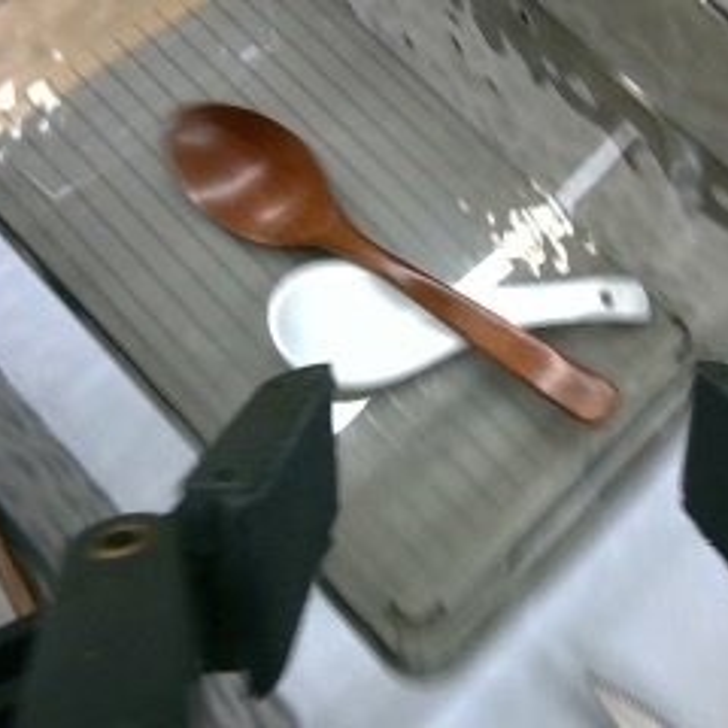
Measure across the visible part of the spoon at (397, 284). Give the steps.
Real size: about 18.2 cm
Opposite edges: (177, 119), (570, 414)
Size in pixels = sqrt((570 - 177)^2 + (414 - 119)^2) = 491 px
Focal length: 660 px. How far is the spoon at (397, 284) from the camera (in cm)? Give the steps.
Distance from the camera = focal length * real size / size in pixels = 660 * 18.2 / 491 = 24.5 cm
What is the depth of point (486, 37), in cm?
27.9
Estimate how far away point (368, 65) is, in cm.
27.0
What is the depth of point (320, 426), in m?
0.089
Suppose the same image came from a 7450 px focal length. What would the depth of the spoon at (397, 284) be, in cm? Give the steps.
Distance from the camera = focal length * real size / size in pixels = 7450 * 18.2 / 491 = 276.2 cm
